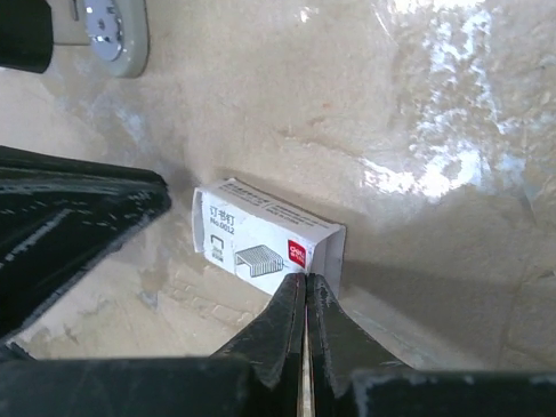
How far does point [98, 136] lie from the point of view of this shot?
9.6 inches
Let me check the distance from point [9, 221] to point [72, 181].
0.9 inches
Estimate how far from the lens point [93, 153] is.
10.0 inches
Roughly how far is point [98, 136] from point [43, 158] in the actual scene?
3.2 inches
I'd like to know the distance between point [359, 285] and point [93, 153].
6.9 inches
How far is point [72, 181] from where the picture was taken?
6.3 inches
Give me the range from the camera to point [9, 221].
6.1 inches
